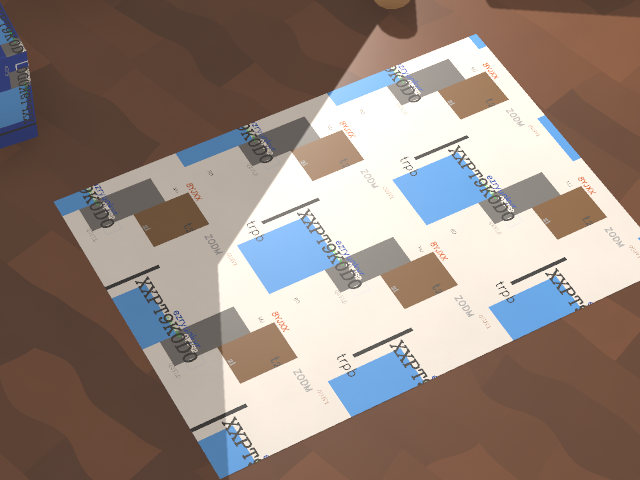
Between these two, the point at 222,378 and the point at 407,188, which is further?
the point at 407,188

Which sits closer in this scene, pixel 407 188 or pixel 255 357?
pixel 255 357

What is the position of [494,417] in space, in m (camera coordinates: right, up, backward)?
(0.095, -0.096, -0.917)

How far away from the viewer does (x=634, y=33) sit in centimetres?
109.8

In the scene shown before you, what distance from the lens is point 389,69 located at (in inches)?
42.08

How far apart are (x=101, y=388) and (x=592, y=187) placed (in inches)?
12.62

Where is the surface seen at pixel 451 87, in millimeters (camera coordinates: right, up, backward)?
(83, 96, -1062)

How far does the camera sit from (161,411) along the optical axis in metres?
0.91

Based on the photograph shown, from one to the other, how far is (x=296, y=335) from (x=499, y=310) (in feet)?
0.38

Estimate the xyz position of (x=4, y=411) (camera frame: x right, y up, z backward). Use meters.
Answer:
(-0.169, -0.092, -0.906)

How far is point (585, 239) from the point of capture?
3.259ft

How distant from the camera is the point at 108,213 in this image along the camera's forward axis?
0.99 metres

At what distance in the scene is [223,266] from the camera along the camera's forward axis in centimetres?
97.0

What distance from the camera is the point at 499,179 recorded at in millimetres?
1018

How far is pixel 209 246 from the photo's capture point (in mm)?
978

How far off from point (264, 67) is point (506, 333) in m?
0.24

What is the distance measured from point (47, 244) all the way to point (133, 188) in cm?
6.3

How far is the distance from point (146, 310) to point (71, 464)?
0.344 ft

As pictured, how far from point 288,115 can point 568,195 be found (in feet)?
0.58

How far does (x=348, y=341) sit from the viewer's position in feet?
3.09
